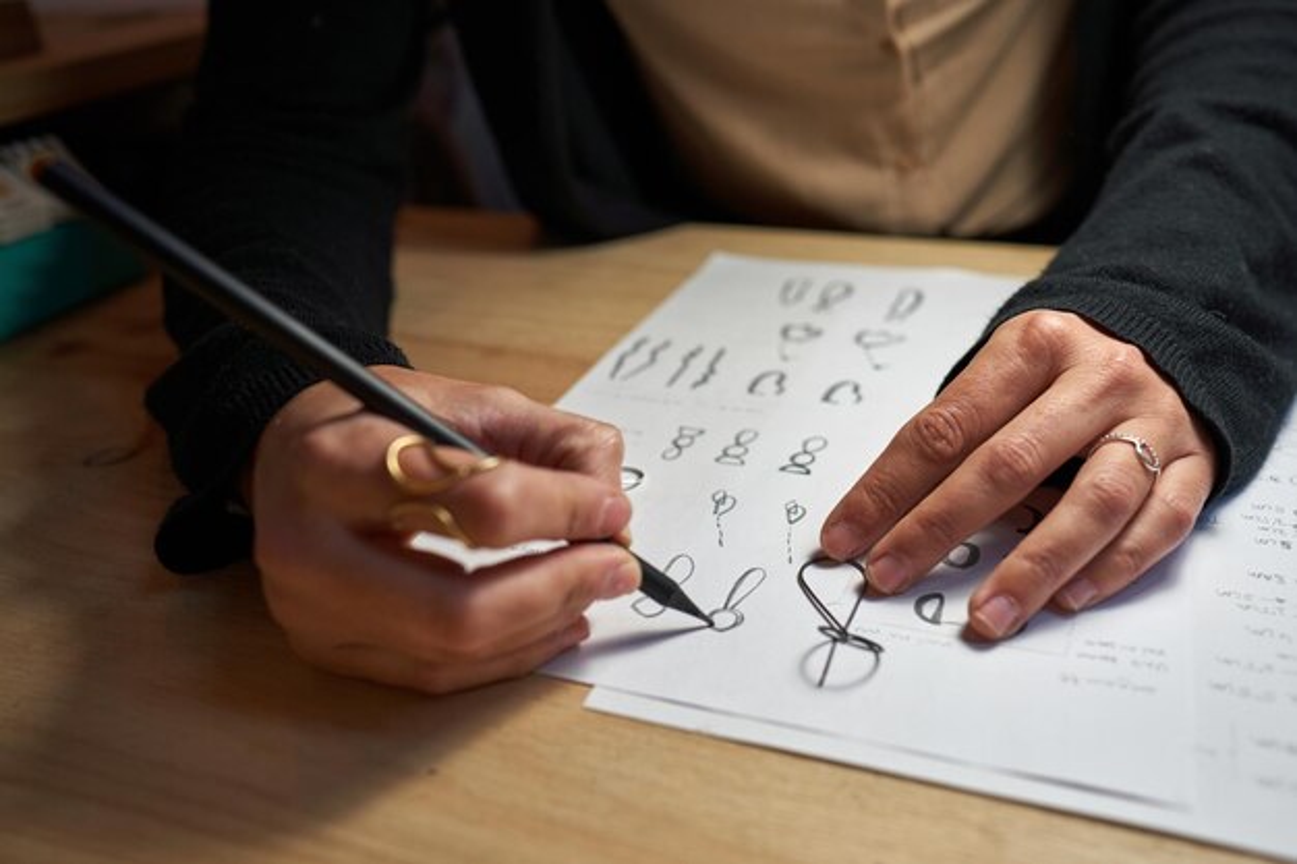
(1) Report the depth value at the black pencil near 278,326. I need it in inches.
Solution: 13.7
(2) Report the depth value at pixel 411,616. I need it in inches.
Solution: 14.1
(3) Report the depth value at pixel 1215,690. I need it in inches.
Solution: 13.9
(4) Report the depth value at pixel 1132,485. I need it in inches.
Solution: 15.3
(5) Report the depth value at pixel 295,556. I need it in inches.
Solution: 14.4
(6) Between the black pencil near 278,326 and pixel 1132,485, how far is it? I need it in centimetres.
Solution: 20.2
